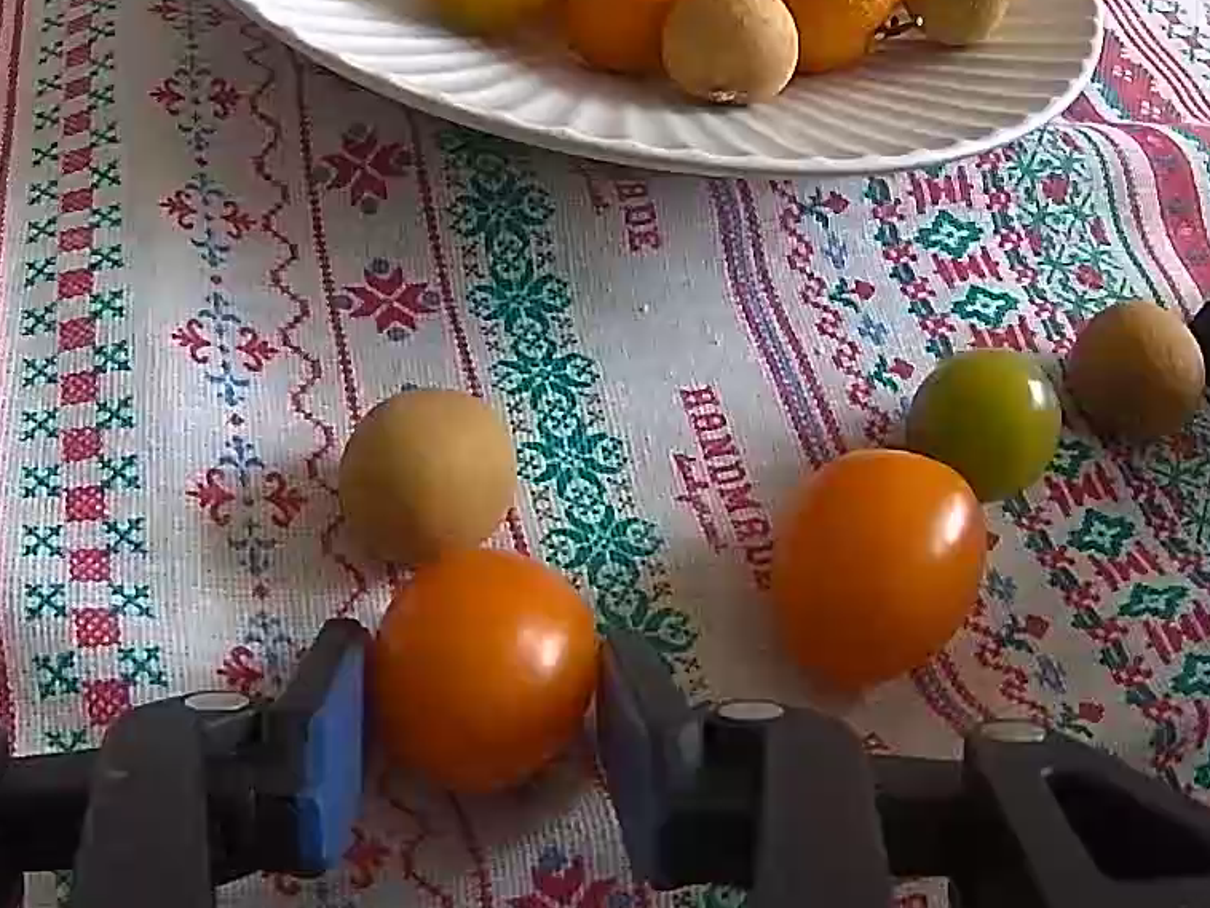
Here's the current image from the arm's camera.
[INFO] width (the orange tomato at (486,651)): 3 centimeters
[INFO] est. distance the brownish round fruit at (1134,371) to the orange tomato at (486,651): 14 centimeters
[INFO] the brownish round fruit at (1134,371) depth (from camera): 20 centimeters
